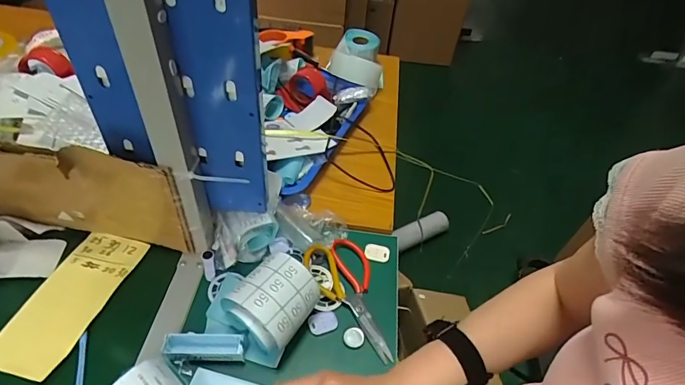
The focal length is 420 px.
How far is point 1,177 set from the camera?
1.856 feet

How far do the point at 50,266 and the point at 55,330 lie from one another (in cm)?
10.2

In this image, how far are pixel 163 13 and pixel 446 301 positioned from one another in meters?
0.868

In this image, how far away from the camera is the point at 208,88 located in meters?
0.487

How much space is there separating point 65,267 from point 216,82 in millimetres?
380

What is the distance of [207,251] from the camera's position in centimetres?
64.2

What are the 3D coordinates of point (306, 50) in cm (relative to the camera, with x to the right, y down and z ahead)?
(-9.1, -35.7, 104.6)

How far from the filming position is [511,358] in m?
0.394

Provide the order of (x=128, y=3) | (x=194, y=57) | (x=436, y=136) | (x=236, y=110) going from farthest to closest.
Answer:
(x=436, y=136) > (x=236, y=110) > (x=194, y=57) > (x=128, y=3)

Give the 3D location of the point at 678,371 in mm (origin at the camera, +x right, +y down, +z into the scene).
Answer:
(145, 77, 180)

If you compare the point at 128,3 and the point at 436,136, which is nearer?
the point at 128,3

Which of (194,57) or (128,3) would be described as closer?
(128,3)

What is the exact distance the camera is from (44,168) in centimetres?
54.1

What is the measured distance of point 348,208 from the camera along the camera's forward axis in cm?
74.1

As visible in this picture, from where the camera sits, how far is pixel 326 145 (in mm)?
783

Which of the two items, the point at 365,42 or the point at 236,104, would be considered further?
the point at 365,42

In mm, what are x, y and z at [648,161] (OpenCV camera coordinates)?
(197, -20, 269)

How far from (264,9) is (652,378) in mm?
2451

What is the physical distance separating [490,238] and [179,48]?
1440 mm

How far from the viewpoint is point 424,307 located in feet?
3.232

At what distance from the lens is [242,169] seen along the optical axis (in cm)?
58.5

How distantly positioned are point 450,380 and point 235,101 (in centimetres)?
38.0

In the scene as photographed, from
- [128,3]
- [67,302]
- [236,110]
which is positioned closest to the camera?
[128,3]
